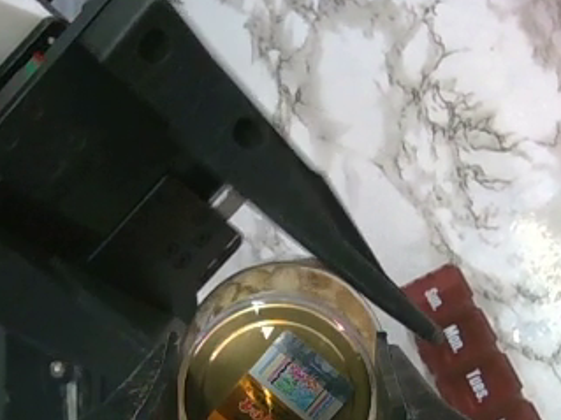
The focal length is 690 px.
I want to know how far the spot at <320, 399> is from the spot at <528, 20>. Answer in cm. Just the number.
41.3
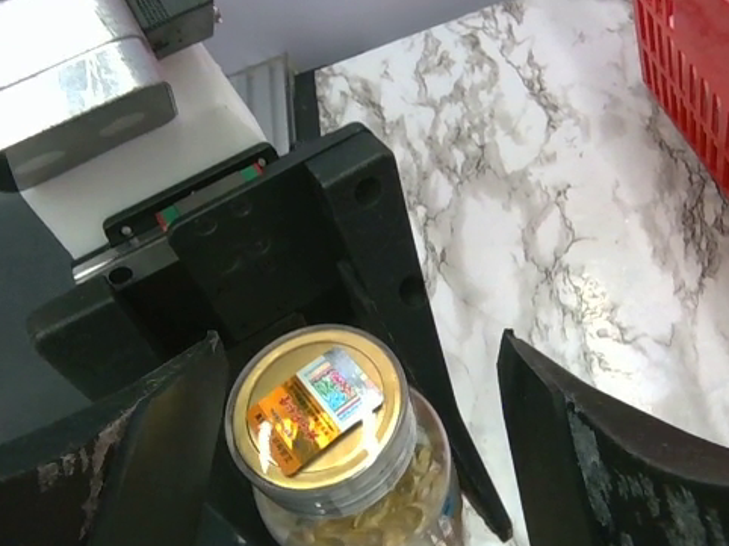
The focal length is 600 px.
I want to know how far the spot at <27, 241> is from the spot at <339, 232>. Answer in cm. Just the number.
70.5
